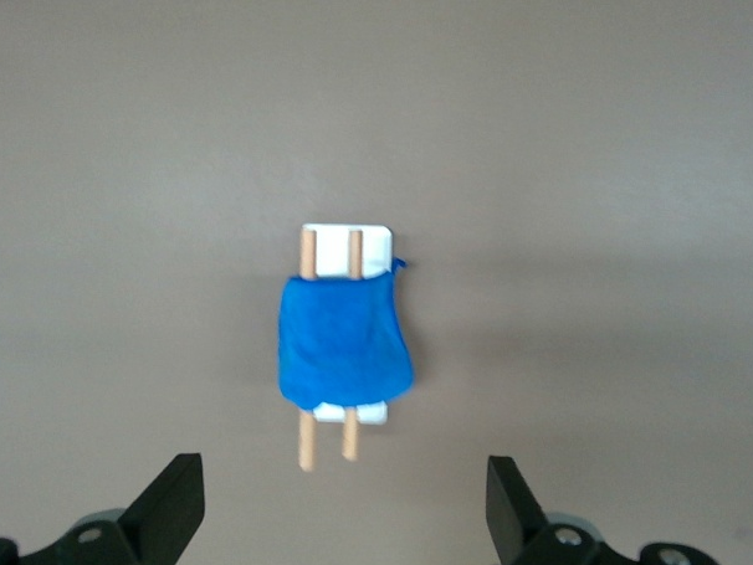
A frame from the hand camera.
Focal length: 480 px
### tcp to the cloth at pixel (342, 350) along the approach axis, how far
0.31 metres

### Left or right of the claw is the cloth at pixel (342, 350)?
Left

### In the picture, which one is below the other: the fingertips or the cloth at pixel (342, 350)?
The fingertips

